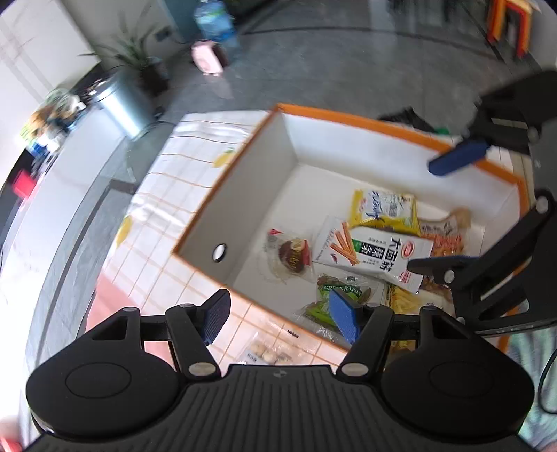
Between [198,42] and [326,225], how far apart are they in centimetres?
164.0

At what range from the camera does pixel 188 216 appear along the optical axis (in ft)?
1.202

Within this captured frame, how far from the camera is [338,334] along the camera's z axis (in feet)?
0.748

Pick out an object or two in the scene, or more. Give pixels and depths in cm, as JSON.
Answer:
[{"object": "box", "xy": [244, 181], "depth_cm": 28.4}, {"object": "tiled cloth", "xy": [181, 209], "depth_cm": 37.7}]

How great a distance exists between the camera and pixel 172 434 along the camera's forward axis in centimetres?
3.8

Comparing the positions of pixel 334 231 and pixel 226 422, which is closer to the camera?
pixel 226 422

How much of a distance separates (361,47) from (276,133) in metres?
1.386

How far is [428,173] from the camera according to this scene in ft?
0.824

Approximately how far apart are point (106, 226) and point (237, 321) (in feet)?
3.644

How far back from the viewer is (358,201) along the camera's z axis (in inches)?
12.08

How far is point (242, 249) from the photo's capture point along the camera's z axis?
0.317 meters

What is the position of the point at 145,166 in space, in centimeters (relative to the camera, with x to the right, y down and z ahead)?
(-67.6, -32.8, 115.4)

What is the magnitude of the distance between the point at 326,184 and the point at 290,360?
22.0cm

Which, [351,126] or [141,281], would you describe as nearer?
[351,126]

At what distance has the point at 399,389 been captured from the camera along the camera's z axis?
1.94 inches

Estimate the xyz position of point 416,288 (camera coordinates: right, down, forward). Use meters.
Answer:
(0.135, 0.056, 0.226)

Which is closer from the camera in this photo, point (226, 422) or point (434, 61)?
point (226, 422)

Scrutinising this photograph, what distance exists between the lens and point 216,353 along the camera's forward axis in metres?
0.270
